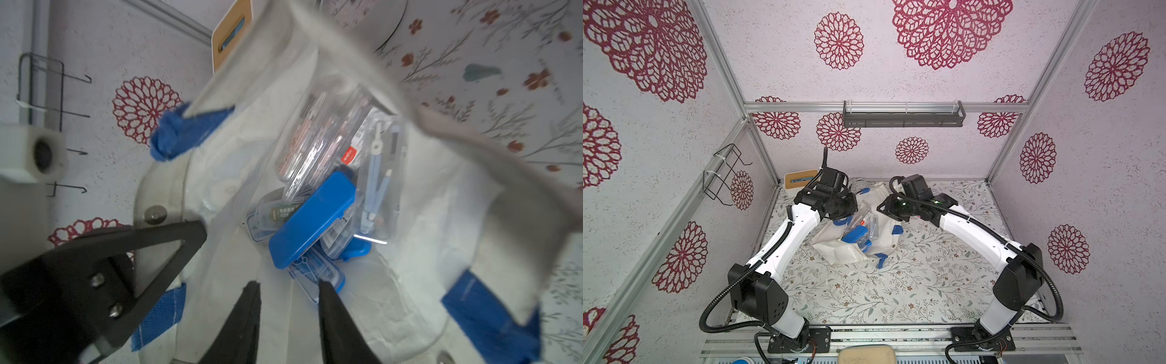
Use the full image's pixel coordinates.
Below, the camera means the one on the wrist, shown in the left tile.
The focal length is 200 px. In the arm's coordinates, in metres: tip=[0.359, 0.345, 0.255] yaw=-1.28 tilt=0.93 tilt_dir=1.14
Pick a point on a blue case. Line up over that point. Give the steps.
Blue case: at (311, 220)
Where the gripper would land: (421, 236)
Error right in the image ≈ -0.109 m
Error up in the image ≈ 0.016 m
Image right, in the arm's axes = (cos(yaw), sin(yaw)) = (cos(-1.28), sin(-1.28)) = (0.287, -0.958)
Image up, in the arm's axes = (-sin(yaw), cos(yaw)) = (0.958, 0.287)
Move = error right * image right + error up * image up = -0.109 * (0.287, -0.958) + 0.016 * (0.958, 0.287) = (-0.016, 0.109) m
New position = tip + move = (0.359, 0.345) + (-0.016, 0.109) = (0.343, 0.454) m
Distance to move = sqrt((-0.016)^2 + 0.109^2) = 0.110 m
Lined up already (within 0.02 m)? 0.110 >= 0.02, so no
